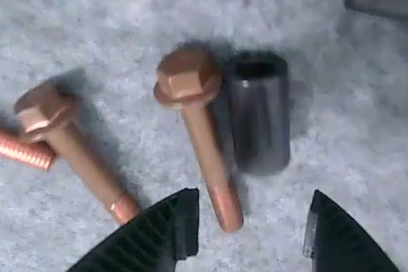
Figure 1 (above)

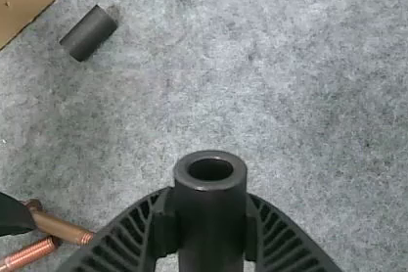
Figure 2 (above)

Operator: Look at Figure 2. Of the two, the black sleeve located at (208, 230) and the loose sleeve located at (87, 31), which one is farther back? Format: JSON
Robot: {"answer": "loose sleeve"}
